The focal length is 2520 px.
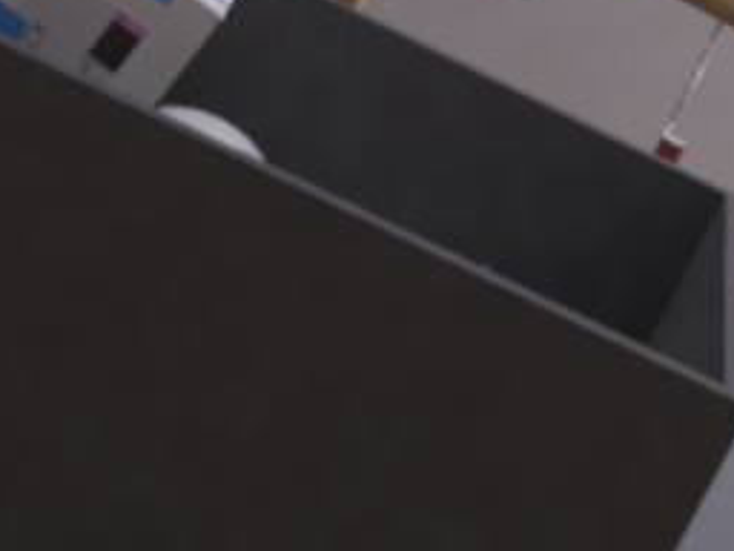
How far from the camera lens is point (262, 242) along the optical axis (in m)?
0.784

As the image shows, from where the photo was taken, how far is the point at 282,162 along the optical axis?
1.077m

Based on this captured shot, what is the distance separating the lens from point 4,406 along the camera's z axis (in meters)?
0.809

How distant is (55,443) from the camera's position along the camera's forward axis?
80.9 cm

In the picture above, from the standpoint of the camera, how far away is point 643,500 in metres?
0.787
